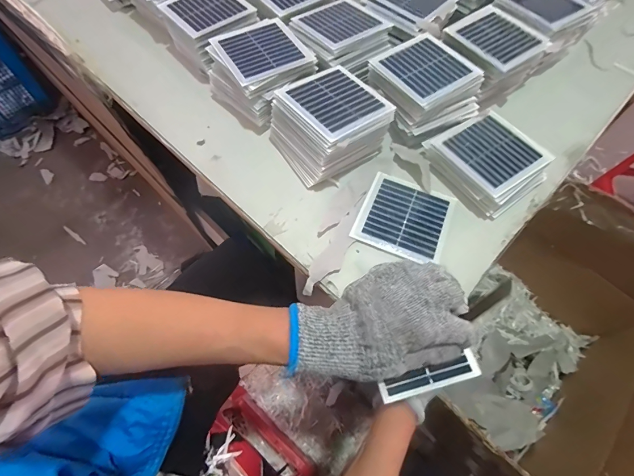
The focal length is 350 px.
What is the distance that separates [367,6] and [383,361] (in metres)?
0.464

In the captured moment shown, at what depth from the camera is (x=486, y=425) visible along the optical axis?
0.843 metres

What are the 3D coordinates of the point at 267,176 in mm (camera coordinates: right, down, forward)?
(-58, -71, 405)

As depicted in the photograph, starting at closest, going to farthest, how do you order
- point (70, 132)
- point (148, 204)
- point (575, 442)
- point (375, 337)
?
point (375, 337) → point (575, 442) → point (148, 204) → point (70, 132)

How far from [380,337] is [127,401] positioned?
0.871 ft

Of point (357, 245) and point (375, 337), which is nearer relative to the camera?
point (375, 337)

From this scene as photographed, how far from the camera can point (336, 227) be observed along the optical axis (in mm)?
369

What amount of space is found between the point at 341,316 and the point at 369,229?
0.380 feet

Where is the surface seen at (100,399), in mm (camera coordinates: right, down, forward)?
(-214, 160, 342)

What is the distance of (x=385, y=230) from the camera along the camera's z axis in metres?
0.370

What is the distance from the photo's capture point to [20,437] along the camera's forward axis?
0.776ft

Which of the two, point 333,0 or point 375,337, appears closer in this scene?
point 375,337

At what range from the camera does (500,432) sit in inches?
33.41

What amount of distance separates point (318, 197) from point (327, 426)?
0.700 metres

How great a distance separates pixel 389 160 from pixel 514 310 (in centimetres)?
81.8

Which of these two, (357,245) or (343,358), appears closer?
(343,358)

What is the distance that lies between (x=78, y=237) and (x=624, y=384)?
5.264ft

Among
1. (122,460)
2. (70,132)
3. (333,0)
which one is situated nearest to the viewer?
(122,460)

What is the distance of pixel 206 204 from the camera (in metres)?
0.859

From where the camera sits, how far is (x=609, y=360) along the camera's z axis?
829mm

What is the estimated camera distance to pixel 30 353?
21.0 centimetres

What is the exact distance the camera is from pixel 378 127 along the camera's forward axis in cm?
37.4

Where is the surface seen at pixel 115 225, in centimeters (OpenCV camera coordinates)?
(-72.6, -4.6, 125.0)
